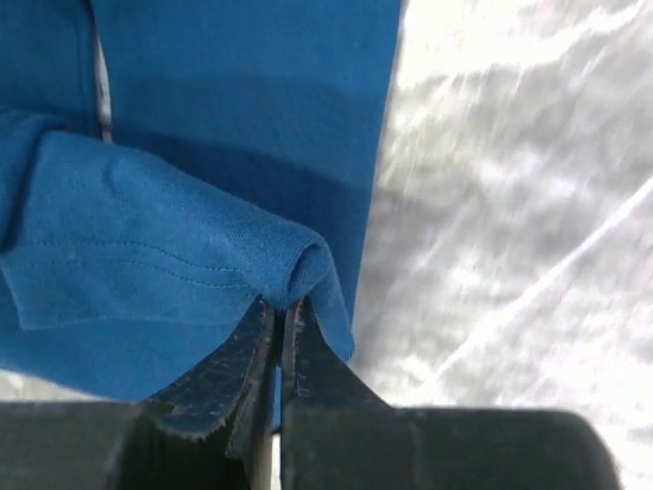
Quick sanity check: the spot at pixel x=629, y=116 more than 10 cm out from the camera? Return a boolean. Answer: True
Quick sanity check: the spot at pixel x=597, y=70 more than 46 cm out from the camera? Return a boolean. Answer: False
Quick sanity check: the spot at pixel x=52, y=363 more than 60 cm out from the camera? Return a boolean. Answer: False
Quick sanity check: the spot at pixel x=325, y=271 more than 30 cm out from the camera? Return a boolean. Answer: False
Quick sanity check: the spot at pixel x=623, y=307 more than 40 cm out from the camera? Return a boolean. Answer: False
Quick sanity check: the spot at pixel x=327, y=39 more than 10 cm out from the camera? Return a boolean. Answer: True
